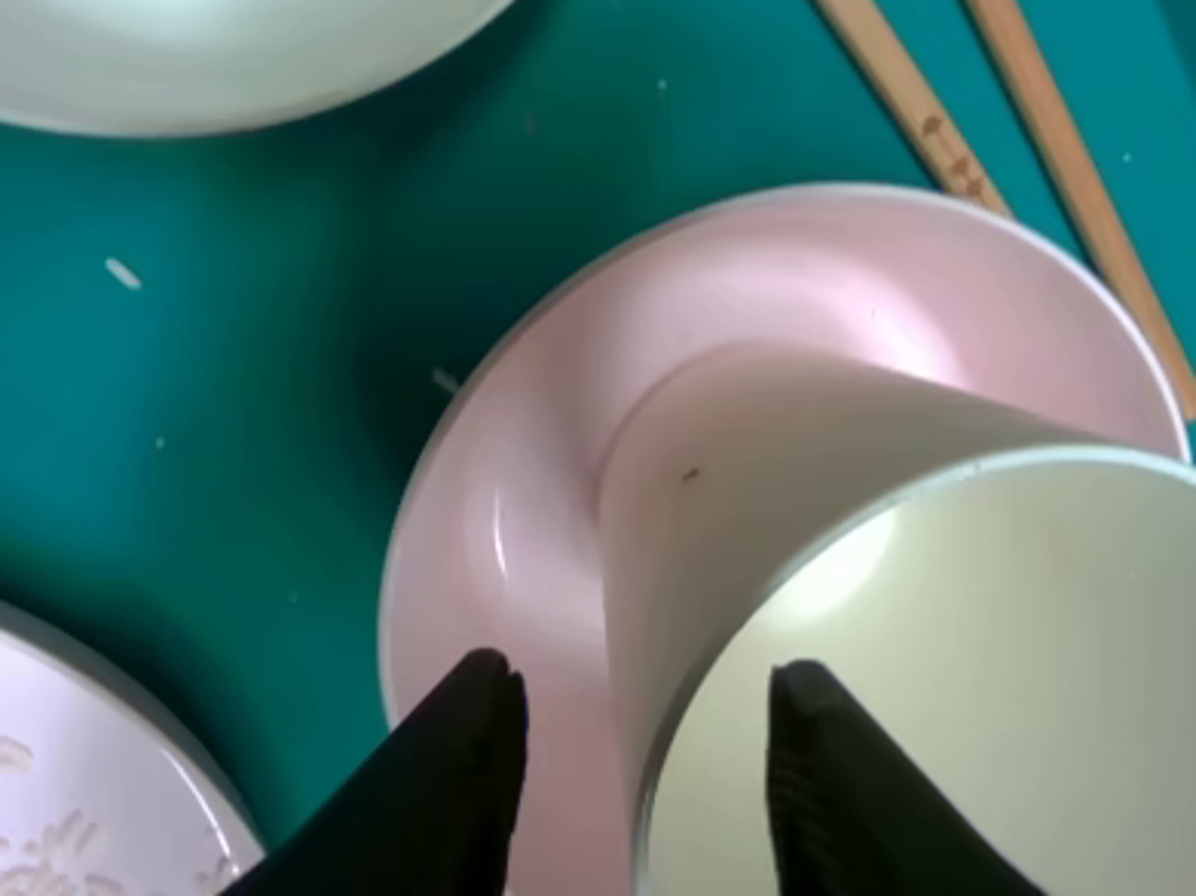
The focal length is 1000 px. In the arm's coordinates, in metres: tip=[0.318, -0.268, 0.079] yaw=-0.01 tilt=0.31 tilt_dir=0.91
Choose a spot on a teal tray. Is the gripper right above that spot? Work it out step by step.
Teal tray: pixel (126, 454)
Spot straight below the gripper: (637, 700)
Gap right in the image ≈ -0.070 m
Gap up in the image ≈ 0.001 m
Image right, in the arm's axes = (cos(yaw), sin(yaw)) = (cos(-0.01), sin(-0.01)) = (1.000, -0.010)
Image up, in the arm's axes = (-sin(yaw), cos(yaw)) = (0.010, 1.000)
Move = gap right × image right + gap up × image up = -0.070 × (1.000, -0.010) + 0.001 × (0.010, 1.000) = (-0.070, 0.002) m
Goal = tip + move = (0.318, -0.268) + (-0.070, 0.002) = (0.248, -0.266) m
Distance to move = √((-0.070)² + 0.002²) = 0.070 m
Lined up (within 0.02 m)? 0.070 ≥ 0.02, so no
